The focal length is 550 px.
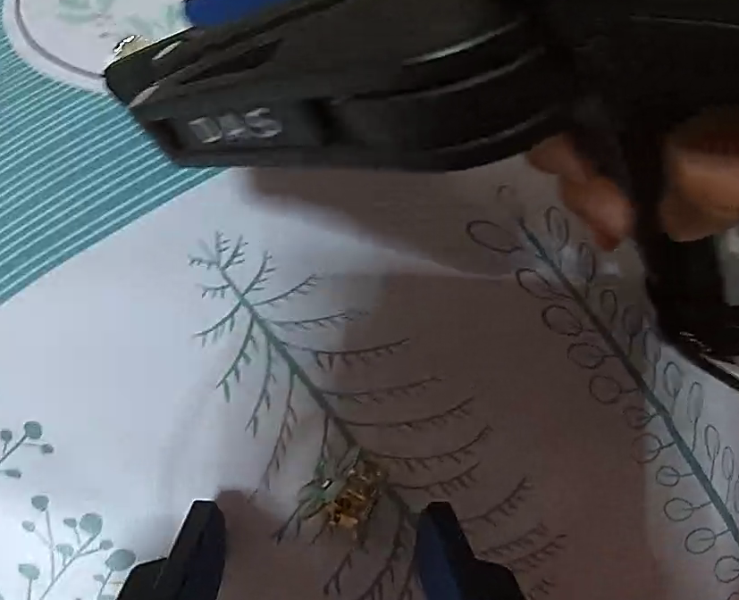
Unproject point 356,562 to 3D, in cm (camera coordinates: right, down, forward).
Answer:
(-0.2, 6.3, 12.2)

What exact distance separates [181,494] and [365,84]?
0.331ft

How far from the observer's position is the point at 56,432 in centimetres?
12.0

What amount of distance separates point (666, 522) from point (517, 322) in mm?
79

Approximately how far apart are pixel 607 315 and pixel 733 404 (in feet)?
0.208

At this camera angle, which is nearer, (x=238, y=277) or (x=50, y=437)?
(x=50, y=437)

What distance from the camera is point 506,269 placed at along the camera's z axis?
0.539 feet

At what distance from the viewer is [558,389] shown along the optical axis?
152 millimetres

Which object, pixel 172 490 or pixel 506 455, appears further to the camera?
pixel 506 455

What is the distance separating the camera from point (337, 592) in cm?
11.8

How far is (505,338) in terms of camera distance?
0.508ft

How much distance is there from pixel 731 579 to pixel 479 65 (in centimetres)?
18.0

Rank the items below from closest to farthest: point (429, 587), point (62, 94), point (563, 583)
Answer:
point (429, 587) → point (563, 583) → point (62, 94)

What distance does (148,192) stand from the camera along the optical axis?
0.497ft

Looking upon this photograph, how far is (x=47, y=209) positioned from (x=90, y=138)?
0.094ft

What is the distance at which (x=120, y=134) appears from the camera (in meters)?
0.159

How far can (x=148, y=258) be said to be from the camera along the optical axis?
143 mm

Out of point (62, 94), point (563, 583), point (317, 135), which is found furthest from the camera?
point (62, 94)

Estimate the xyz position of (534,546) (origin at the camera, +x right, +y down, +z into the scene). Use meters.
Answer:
(0.046, 0.064, 0.132)

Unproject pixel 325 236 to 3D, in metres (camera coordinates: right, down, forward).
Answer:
(-0.012, -0.018, 0.156)

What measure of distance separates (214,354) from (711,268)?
5.06 inches

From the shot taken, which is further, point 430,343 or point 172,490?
point 430,343

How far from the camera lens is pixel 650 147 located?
0.072m
